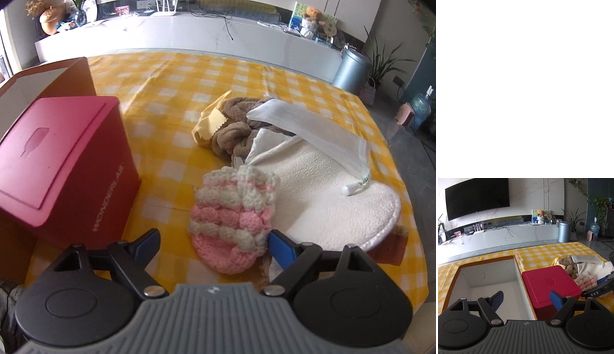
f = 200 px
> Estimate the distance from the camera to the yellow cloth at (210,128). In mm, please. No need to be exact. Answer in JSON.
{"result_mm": 254}
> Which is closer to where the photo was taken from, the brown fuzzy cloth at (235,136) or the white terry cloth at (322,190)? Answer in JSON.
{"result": "white terry cloth"}
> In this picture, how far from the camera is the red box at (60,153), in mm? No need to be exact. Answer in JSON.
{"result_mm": 105}
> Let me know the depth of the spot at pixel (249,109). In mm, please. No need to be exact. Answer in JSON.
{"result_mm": 249}
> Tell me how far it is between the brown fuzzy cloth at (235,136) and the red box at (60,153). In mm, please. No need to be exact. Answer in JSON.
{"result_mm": 171}
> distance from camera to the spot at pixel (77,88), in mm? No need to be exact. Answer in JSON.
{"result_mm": 202}
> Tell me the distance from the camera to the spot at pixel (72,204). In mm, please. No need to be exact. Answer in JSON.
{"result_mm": 105}
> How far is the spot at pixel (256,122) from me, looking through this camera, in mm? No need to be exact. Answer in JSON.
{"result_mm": 234}
